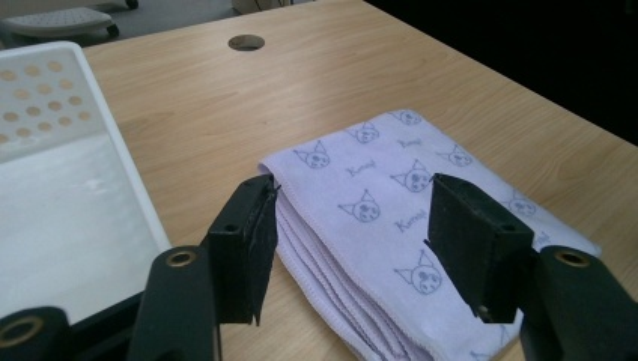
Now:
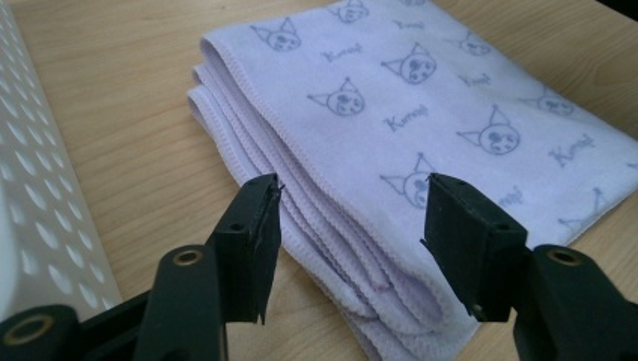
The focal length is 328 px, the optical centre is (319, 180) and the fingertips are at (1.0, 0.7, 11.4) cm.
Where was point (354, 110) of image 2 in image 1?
[372, 217]
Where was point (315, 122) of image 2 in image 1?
[345, 227]
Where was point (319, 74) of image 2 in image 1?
[345, 187]
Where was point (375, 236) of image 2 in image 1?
[393, 317]
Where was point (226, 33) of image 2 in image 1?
[277, 159]
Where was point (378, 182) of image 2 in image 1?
[393, 274]
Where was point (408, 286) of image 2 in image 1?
[417, 354]
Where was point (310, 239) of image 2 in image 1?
[347, 318]
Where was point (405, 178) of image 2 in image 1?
[412, 270]
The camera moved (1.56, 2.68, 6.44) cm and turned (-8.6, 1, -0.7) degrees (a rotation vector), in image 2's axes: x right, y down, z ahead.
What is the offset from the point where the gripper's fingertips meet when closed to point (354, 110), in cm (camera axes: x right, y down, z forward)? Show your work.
Same point in image 1: (372, 217)
Lens distortion: small
Without the rotation = (372, 217) rotated by (8.6, -1, 0.7) degrees = (366, 168)
Disparity in y = 168 - 110 = 58 px
Pixels from centre = 168 - 180 = -12 px
Depth = (focal length × move down - pixels from centre × move ahead) / disparity = (328 × 2.68 - (-12) × 6.44) / 58 = (879.04 - (-77.28)) / 58 = 956.32 / 58 = 16.5 cm
Right of the camera = (x - centre x) × depth / focal length = (354 - 319) × 16.5 / 328 = 1.8 cm
Down from the camera = (y - centre y) × depth / focal length = (110 - 180) × 16.5 / 328 = -3.5 cm
From the fingertips = (right, down, depth) - fingertips = (1.8, -3.5, 16.5) - (1.0, 0.7, 11.4) = (0.8, -4.2, 5.1) cm
If I closed now, would that point be between the fingertips? no
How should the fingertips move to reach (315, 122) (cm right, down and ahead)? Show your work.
Same point in image 1: (345, 227)
Lens distortion: small
Without the rotation = (345, 227) rotated by (8.6, -1, 0.7) degrees = (339, 178)
Disparity in y = 178 - 122 = 56 px
Pixels from centre = 178 - 180 = -2 px
Depth = (focal length × move down - pixels from centre × move ahead) / disparity = (328 × 2.68 - (-2) × 6.44) / 56 = (879.04 - (-12.88)) / 56 = 891.92 / 56 = 15.9 cm
Right of the camera = (x - centre x) × depth / focal length = (315 - 319) × 15.9 / 328 = -0.2 cm
Down from the camera = (y - centre y) × depth / focal length = (122 - 180) × 15.9 / 328 = -2.8 cm
From the fingertips = (right, down, depth) - fingertips = (-0.2, -2.8, 15.9) - (1.0, 0.7, 11.4) = (-1.2, -3.5, 4.5) cm
If I closed now, would that point be between the fingertips? no
